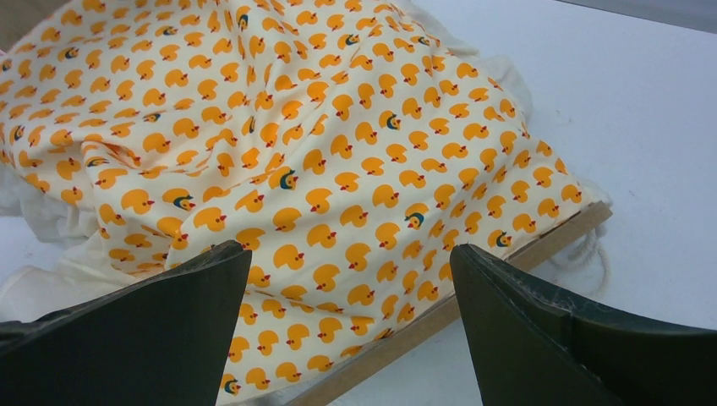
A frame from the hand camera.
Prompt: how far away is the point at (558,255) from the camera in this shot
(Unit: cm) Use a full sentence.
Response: The z-distance from the camera to the point at (558,255) is 38.4 cm.

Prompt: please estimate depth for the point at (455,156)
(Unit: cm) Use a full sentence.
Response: Seen from the camera, the point at (455,156) lies at a depth of 24.7 cm.

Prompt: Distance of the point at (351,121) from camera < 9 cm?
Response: No

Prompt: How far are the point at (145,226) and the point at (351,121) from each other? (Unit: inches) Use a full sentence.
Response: The point at (145,226) and the point at (351,121) sit about 5.3 in from each other.

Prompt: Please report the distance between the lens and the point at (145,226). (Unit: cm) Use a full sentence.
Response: The range from the camera to the point at (145,226) is 20.3 cm.

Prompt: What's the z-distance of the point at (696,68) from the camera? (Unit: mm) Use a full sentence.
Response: In camera coordinates, the point at (696,68) has a depth of 438 mm.

